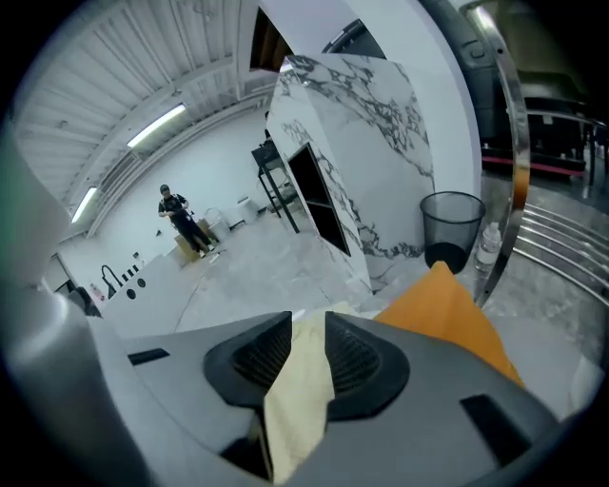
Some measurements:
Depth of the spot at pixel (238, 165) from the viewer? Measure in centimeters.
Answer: 304.7
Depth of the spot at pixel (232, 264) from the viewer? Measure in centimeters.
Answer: 146.6
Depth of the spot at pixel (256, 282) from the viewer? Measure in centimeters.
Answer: 98.3
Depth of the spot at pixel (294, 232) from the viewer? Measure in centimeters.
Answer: 148.1
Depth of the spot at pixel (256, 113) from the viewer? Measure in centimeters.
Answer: 277.2
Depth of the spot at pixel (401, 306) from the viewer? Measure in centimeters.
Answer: 15.4
